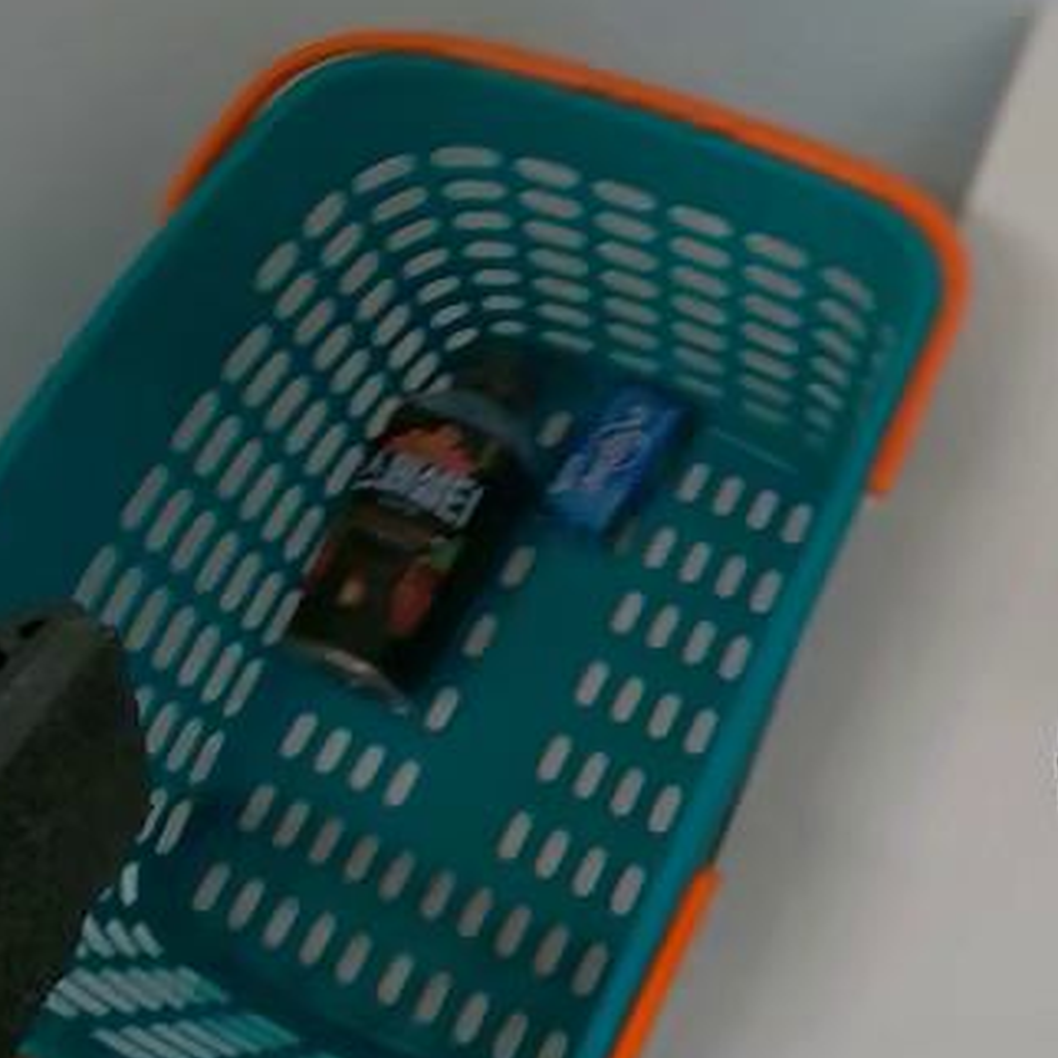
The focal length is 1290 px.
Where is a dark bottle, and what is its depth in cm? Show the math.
Location: (425, 517)
Opposite edges: (355, 474), (500, 550)
Apparent size = √((500 - 355)² + (550 - 474)²) = 164 px
Physical size ≈ 7.1 cm
Depth = focal length × physical size / apparent size = 1290 × 7.1 / 164 = 55.8 cm
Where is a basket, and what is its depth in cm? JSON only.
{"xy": [346, 1020], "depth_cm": 52.0}
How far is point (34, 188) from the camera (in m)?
0.526
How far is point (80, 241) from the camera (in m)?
0.548
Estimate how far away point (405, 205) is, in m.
0.537
